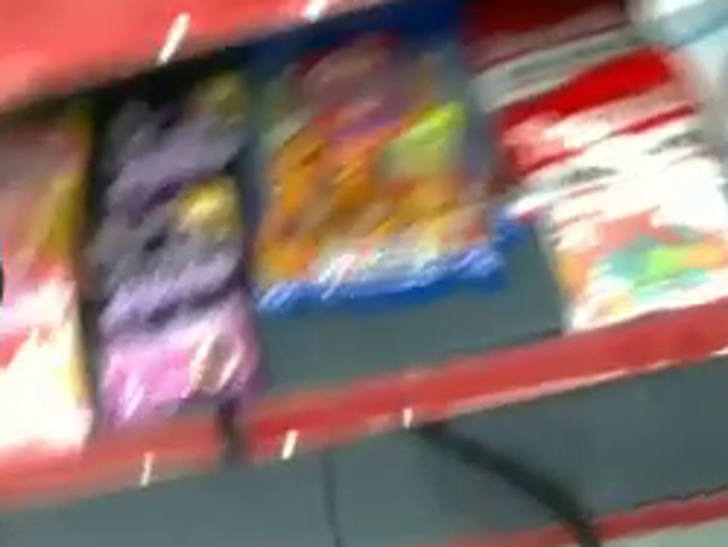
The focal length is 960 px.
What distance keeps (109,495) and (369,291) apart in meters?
0.533

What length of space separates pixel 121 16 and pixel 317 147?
39.9 cm

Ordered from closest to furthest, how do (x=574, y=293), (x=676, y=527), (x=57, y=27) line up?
(x=57, y=27) < (x=574, y=293) < (x=676, y=527)

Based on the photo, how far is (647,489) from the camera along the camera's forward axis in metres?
0.975

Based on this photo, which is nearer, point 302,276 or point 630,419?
point 302,276

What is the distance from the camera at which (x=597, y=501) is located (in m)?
0.976

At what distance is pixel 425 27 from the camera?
0.715m

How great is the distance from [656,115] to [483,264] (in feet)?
0.476

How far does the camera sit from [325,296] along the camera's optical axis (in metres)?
0.651

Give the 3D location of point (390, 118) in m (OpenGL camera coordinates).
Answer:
(0.017, 0.107, -0.683)

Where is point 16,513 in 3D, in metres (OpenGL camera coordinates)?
(-0.385, -0.266, -1.042)

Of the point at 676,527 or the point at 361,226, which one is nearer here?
the point at 361,226

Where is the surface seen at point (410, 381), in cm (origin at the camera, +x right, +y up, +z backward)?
(3.0, -7.3, -64.7)

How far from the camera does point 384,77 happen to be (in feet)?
2.284

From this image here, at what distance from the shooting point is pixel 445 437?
1019mm

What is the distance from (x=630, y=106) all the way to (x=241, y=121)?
0.271 metres

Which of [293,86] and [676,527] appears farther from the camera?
[676,527]

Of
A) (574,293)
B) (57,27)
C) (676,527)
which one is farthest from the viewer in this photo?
(676,527)

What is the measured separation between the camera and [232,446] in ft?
2.203

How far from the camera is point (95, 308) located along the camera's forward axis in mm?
688

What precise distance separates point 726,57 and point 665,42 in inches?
1.57

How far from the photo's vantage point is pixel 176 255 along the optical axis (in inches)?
27.06

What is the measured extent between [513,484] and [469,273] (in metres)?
0.419
